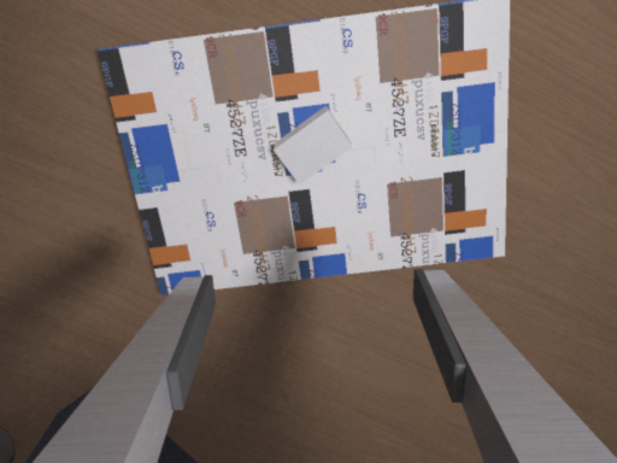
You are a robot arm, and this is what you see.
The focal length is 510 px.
Query: Need to align with pixel (321,377): what's my horizontal and vertical correction (mm)?
Result: Right 10 millimeters, then down 205 millimeters
Query: Whether the book is to the gripper's right. True or false?
Result: True
Query: What is the fingertip distance to the block seen at (312,145) (mm)?
Result: 181 millimeters
